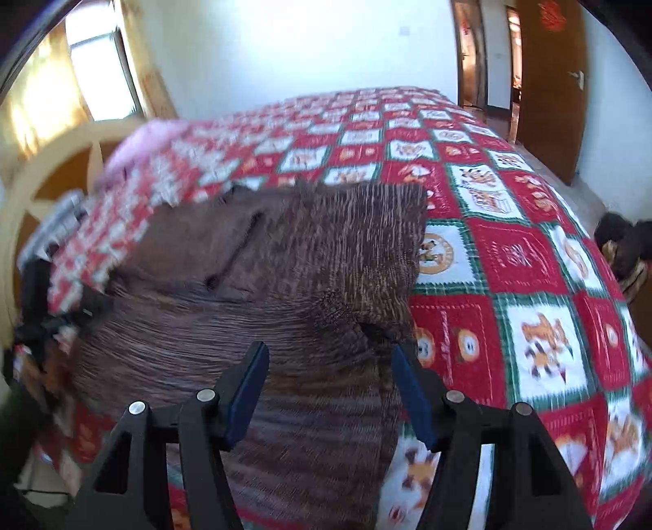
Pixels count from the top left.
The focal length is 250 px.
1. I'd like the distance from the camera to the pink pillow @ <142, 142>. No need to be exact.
Estimated at 0.97 m.
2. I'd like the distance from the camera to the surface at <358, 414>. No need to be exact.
Estimated at 0.14 m.
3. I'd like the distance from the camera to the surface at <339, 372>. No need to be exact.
Estimated at 0.16 m.
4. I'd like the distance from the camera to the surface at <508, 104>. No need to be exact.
Estimated at 2.32 m.
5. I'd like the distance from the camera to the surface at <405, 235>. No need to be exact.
Estimated at 0.22 m.
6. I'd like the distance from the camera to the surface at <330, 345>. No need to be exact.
Estimated at 0.17 m.
